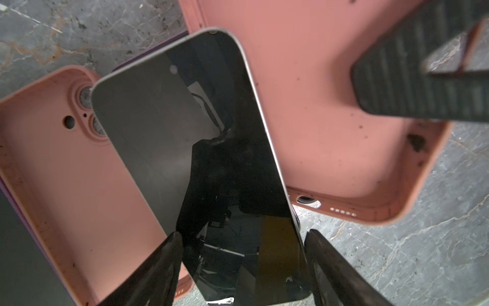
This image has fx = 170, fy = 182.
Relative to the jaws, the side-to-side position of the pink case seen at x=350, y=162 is 0.04 metres right.
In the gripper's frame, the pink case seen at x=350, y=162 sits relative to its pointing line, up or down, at 0.05 metres up.
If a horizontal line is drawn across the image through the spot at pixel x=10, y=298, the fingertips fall above it.
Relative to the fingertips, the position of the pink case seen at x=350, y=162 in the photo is higher.
